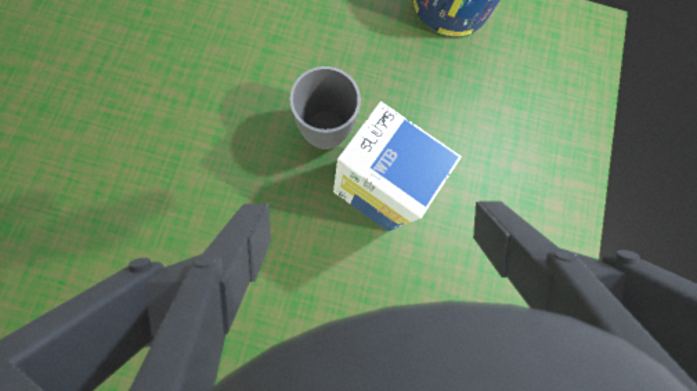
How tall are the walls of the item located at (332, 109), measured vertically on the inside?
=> 6.8 cm
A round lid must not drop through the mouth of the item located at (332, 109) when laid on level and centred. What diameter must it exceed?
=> 4.4 cm
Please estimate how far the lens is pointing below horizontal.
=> 81°
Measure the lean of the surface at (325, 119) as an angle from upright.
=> 88°
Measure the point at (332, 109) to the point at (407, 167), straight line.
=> 13.9 cm
